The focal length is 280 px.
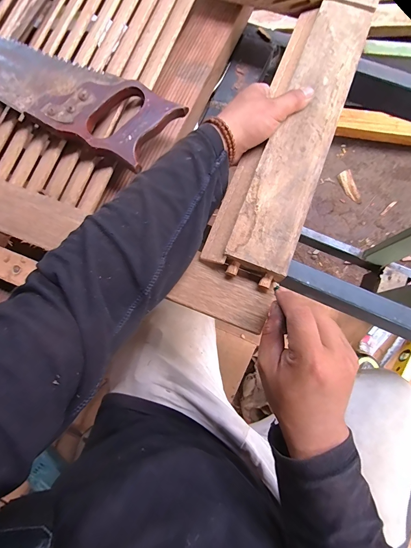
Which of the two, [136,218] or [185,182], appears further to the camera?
[185,182]

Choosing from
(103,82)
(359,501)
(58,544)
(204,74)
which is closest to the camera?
(58,544)

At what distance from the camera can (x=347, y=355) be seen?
0.224 metres

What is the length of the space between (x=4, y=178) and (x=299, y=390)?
41.6 centimetres

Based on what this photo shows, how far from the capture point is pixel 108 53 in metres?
0.386

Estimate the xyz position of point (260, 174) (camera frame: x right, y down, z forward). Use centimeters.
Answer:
(6.2, -11.0, 31.3)

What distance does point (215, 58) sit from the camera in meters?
0.421

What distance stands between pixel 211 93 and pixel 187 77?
5.3cm

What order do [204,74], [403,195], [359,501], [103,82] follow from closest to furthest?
[359,501], [103,82], [204,74], [403,195]

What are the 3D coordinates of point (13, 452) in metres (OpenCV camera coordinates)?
(-0.117, 0.109, 0.170)

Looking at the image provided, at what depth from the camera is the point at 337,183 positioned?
5.155ft

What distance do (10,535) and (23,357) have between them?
0.338 feet

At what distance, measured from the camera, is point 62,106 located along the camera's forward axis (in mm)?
343

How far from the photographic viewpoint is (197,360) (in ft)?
1.507

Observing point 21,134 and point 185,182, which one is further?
point 21,134

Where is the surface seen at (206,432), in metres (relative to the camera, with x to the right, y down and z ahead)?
(0.001, 0.213, 0.374)

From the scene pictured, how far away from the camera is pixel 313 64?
1.133 ft

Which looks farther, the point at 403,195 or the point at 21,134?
the point at 403,195

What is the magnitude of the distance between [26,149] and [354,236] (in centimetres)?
153.8

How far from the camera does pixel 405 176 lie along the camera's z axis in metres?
1.542

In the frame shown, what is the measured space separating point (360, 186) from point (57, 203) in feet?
5.405

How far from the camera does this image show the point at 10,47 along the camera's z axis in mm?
366

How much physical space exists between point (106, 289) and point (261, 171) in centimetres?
21.0
